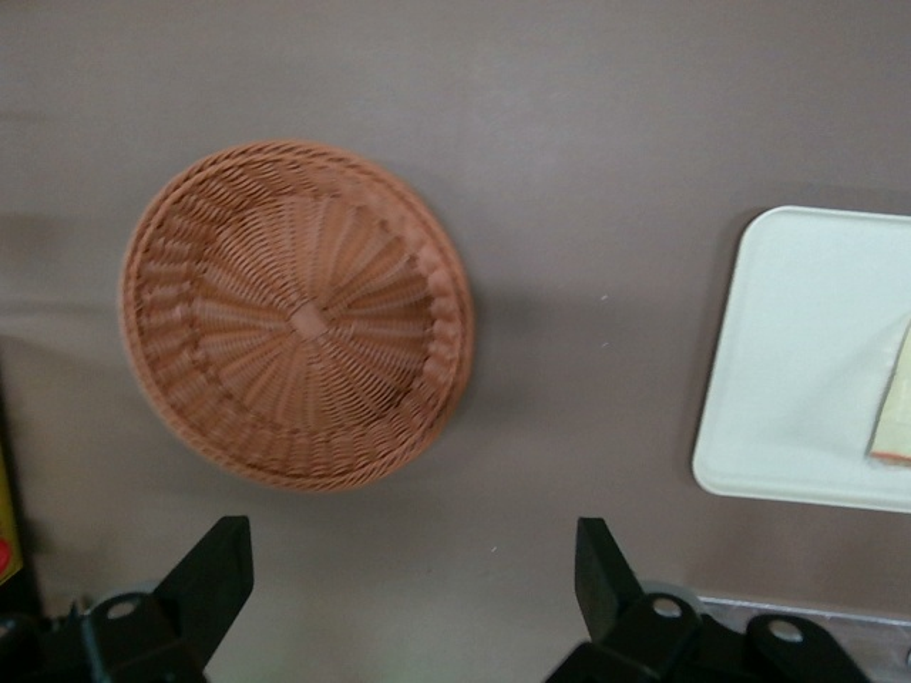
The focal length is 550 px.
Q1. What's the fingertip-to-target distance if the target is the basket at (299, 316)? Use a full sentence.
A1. The distance from the fingertips to the basket at (299, 316) is 36 centimetres.

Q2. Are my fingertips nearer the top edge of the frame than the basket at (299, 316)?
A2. No.

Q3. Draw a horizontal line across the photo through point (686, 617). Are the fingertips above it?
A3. Yes.

